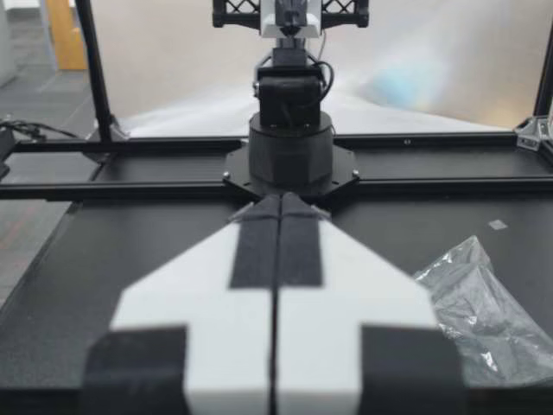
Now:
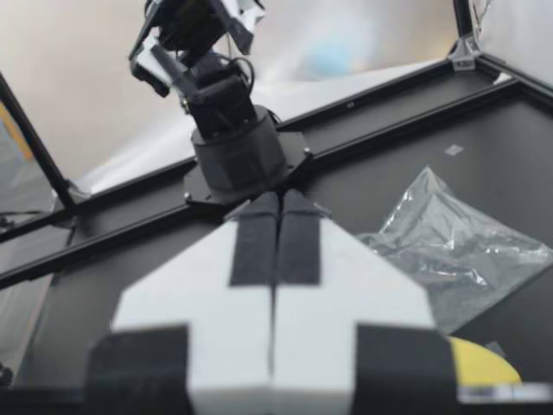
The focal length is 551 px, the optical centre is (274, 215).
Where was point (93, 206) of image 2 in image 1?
[129, 149]
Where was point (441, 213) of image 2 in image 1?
[478, 287]
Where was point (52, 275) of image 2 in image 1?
[70, 203]
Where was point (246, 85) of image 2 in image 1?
[321, 90]
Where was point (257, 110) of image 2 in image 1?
[322, 118]
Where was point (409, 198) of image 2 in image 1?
[448, 260]
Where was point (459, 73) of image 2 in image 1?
[520, 149]
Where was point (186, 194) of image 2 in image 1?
[225, 173]
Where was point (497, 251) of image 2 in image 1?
[516, 342]
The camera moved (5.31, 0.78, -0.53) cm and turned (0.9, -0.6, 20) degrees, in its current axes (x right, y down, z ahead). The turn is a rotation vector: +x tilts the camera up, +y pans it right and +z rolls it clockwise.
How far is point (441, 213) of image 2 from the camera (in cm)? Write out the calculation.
In image 1: (478, 287)
Lens distortion: small
Without the rotation = (478, 287) rotated by (-0.9, 0.6, -20) degrees = (499, 220)
Disparity in x = 499 - 441 = 58 px
Pixels from centre = 499 - 274 = 225 px
Depth = (focal length * move right - pixels from centre * move ahead) / disparity = (551 * 5.31 - 225 * (-0.53)) / 58 = (2925.81 - (-119.25)) / 58 = 3045.06 / 58 = 52.5 cm
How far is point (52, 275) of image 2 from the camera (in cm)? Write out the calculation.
In image 1: (70, 203)
Lens distortion: small
Without the rotation = (70, 203) rotated by (-0.9, 0.6, -20) degrees = (86, 281)
Disparity in x = 86 - 52 = 34 px
Pixels from centre = 86 - 274 = -188 px
Depth = (focal length * move right - pixels from centre * move ahead) / disparity = (551 * 5.31 - (-188) * (-0.53)) / 34 = (2925.81 - 99.64) / 34 = 2826.17 / 34 = 83.1 cm
